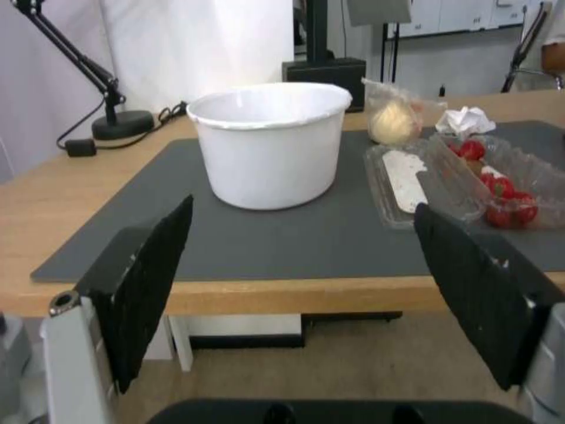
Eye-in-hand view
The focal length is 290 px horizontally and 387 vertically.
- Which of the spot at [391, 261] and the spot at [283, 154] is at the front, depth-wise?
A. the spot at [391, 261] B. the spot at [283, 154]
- A
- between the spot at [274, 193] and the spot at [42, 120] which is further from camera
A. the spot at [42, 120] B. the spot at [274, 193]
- A
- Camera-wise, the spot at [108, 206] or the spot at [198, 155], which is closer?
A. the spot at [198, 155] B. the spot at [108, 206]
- B
